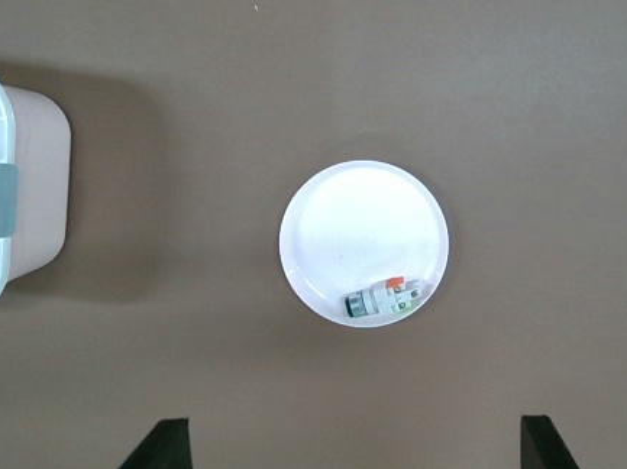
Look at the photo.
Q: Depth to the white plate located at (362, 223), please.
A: About 621 millimeters
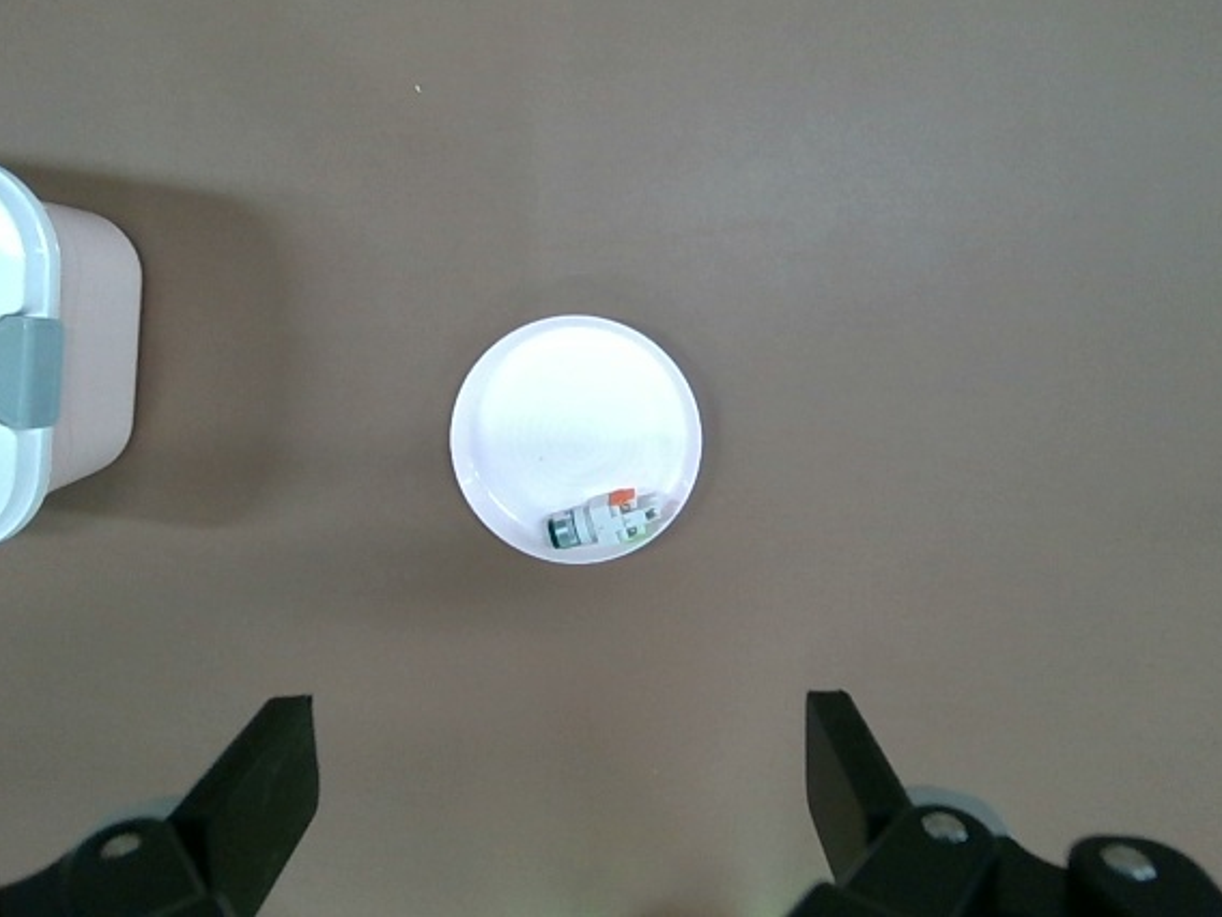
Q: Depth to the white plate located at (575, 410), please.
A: About 622 millimeters
